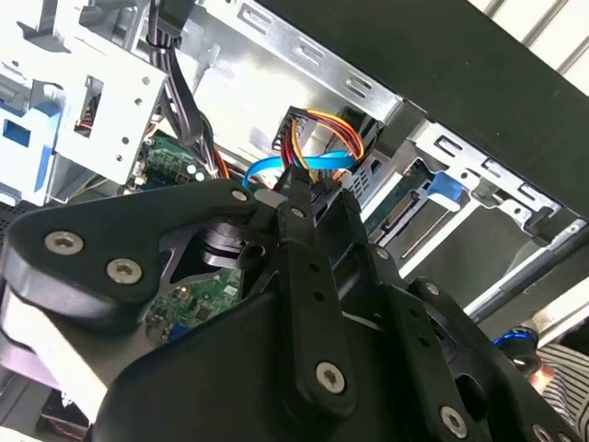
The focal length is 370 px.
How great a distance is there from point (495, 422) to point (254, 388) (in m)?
0.060

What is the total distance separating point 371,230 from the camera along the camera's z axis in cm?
20.1

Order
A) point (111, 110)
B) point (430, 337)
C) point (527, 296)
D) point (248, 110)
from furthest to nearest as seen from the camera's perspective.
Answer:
point (248, 110), point (527, 296), point (111, 110), point (430, 337)

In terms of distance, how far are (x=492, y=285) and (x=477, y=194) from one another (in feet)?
0.172

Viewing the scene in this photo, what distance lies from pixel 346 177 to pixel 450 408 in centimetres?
19.0

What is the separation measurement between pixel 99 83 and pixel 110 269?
12.1 centimetres

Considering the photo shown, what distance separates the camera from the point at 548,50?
285 mm

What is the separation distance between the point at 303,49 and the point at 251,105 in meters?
0.190

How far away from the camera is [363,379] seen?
75mm

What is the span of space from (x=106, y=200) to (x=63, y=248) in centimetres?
1.9

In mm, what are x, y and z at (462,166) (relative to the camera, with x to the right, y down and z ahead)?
(73, -23, 157)

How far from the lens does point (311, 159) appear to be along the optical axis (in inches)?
8.79

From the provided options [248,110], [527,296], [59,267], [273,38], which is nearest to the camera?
[59,267]

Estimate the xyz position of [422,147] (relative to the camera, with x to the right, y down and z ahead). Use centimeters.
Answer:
(5.4, -3.0, 15.2)

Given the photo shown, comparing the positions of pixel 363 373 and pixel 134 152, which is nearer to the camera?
pixel 363 373

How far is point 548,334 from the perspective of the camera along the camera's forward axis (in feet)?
1.494

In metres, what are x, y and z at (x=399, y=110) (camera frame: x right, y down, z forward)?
(0.043, -0.043, 0.145)

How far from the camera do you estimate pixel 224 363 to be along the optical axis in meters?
0.065

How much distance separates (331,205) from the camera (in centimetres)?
14.6

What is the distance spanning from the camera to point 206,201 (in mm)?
100

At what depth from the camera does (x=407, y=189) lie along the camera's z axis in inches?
7.33

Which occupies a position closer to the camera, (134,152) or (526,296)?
(134,152)

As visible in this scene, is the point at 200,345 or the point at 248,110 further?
the point at 248,110
